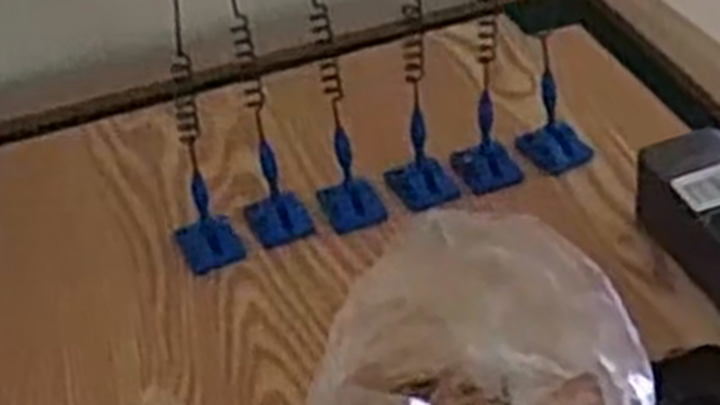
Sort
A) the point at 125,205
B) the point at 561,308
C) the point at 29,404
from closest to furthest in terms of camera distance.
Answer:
the point at 561,308, the point at 29,404, the point at 125,205

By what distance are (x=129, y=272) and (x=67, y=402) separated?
0.112 m

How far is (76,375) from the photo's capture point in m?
0.717

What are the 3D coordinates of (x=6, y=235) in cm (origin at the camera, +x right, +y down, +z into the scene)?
(-23.1, 2.2, 83.5)

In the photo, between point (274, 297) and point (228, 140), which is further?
point (228, 140)

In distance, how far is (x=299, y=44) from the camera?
0.748 m

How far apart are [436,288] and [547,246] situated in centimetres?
6.4

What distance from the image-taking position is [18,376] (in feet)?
2.369

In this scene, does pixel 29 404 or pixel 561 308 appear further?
pixel 29 404

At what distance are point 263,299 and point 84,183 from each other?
0.191 metres

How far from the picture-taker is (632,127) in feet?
2.803

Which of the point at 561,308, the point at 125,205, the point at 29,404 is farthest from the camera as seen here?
the point at 125,205

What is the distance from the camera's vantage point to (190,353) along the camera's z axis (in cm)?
72.2

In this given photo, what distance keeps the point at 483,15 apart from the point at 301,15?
0.112 meters

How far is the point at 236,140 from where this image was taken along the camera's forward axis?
87.0cm

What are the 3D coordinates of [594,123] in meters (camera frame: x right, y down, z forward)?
(0.156, -0.053, 0.853)

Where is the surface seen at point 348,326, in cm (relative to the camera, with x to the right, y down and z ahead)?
(-0.6, 6.2, 64.4)

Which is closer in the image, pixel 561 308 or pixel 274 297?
pixel 561 308

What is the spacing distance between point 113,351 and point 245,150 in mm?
192

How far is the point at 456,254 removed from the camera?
0.681 m

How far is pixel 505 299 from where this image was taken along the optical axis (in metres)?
0.663

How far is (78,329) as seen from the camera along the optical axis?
0.748 metres

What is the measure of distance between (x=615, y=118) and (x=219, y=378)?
1.086ft
